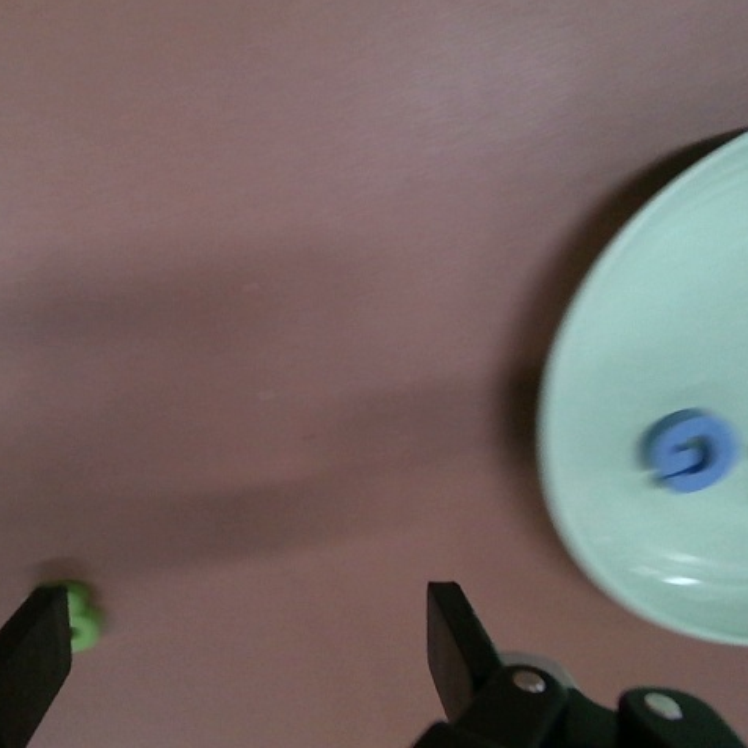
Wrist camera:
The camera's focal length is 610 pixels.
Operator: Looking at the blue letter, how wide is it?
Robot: About 33 mm.
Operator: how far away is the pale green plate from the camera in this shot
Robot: About 220 mm.
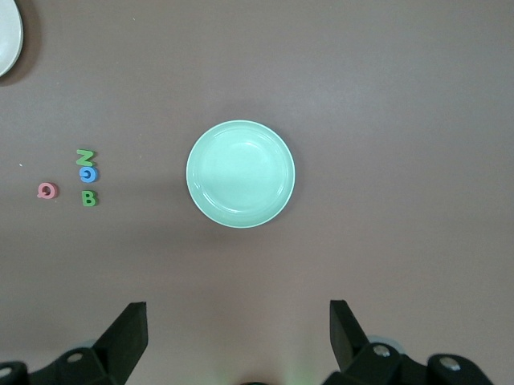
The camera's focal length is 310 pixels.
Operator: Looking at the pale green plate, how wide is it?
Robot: About 199 mm.
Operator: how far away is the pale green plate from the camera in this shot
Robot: About 586 mm.
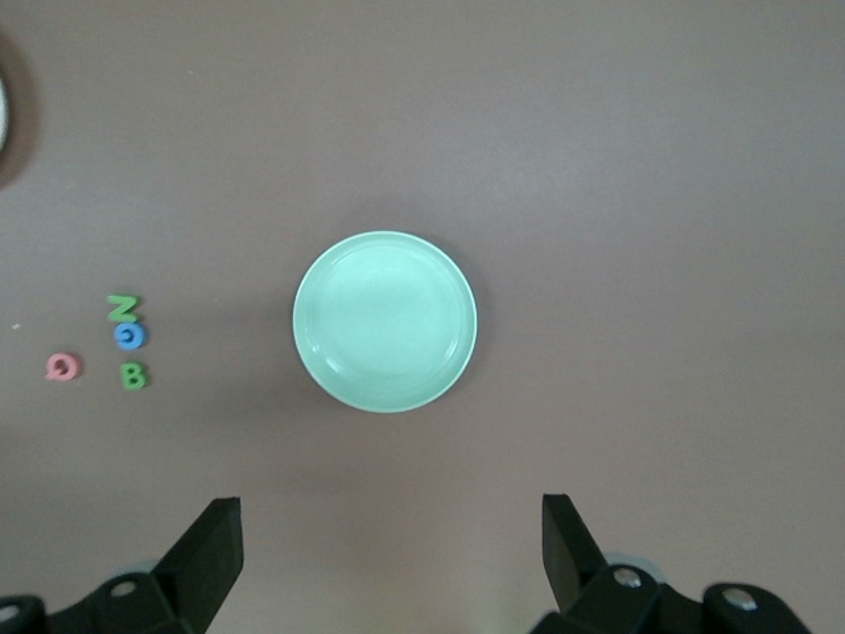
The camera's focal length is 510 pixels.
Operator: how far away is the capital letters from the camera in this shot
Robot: About 581 mm.
